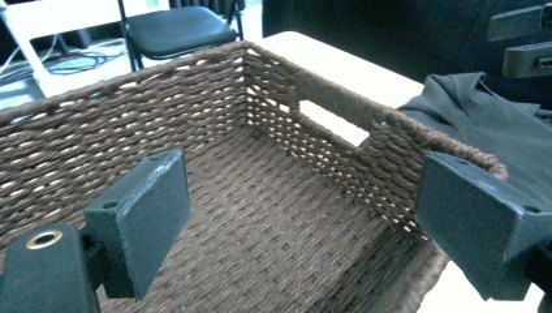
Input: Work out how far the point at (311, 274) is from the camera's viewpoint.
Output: The depth is 240 millimetres.
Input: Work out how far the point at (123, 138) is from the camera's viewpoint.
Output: The depth is 266 millimetres.
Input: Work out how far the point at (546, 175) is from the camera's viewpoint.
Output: The depth is 332 millimetres.
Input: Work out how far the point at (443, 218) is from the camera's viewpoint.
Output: The depth is 86 millimetres.
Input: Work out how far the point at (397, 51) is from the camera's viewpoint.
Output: The depth is 1294 millimetres.
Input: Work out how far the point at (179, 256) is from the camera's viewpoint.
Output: The depth is 246 millimetres.
